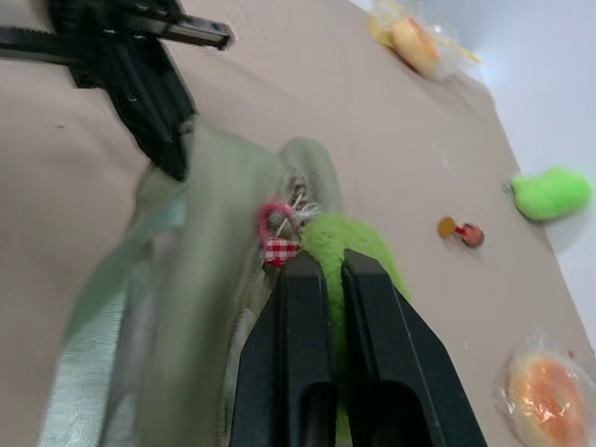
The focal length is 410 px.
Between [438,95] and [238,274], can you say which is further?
[438,95]

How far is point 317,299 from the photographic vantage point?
0.074m

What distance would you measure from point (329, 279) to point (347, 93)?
47.9cm

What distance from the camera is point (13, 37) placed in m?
0.153

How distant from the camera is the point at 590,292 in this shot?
56.8 centimetres

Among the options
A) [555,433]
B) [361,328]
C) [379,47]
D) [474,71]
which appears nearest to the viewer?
[361,328]

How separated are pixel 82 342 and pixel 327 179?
0.131 meters

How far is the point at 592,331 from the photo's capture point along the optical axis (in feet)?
1.818

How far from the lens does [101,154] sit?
29.2 cm

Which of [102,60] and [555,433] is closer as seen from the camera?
[102,60]

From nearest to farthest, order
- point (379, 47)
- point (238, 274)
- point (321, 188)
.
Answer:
point (238, 274)
point (321, 188)
point (379, 47)

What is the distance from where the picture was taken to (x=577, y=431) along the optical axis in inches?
15.14

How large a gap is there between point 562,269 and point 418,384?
2.181ft

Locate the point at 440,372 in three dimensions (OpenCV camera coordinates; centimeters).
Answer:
(2.3, 2.4, 6.5)

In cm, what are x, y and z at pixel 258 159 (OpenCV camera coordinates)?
(-1.4, -2.2, 13.6)

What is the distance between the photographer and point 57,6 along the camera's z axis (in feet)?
0.547

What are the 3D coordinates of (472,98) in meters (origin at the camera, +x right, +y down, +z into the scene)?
(0.331, -0.237, 0.767)

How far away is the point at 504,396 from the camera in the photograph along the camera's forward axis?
0.399 metres

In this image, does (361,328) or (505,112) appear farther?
(505,112)

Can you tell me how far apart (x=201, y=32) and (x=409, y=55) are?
541 millimetres

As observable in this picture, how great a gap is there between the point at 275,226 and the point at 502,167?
26.54 inches

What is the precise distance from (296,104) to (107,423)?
0.382 metres

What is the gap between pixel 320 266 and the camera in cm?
8.8
